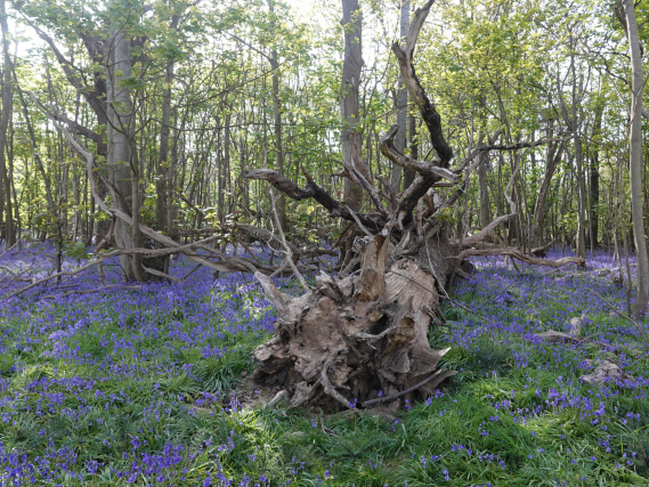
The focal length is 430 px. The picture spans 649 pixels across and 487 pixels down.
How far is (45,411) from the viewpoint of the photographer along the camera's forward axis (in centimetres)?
372

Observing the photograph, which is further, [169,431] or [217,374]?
[217,374]

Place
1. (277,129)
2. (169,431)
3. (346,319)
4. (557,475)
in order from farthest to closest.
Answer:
(277,129) → (346,319) → (169,431) → (557,475)

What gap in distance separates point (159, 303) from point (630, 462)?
6394 mm

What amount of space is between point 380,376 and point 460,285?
4.62 meters

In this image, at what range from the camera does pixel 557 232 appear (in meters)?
26.1

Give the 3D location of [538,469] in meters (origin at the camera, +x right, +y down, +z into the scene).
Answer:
(1.56, 1.64, 3.04)

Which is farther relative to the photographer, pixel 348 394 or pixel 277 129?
pixel 277 129

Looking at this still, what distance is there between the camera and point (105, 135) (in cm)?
1036

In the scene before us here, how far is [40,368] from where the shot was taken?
4413mm

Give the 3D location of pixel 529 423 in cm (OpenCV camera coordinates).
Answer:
(172, 150, 351)

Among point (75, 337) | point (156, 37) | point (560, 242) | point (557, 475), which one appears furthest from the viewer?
point (560, 242)

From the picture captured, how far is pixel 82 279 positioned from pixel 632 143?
10280 mm

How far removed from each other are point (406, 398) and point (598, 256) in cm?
1568

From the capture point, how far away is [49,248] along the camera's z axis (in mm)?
17607

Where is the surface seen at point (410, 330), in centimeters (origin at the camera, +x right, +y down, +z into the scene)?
(84, 85, 414)

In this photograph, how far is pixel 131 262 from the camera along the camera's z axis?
338 inches

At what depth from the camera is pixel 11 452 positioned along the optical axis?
3.22m

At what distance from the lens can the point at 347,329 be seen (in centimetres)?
430

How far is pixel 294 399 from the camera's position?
13.2 feet

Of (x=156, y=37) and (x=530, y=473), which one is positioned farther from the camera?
(x=156, y=37)

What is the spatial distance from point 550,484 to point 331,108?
10151 millimetres

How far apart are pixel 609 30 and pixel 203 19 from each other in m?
9.59
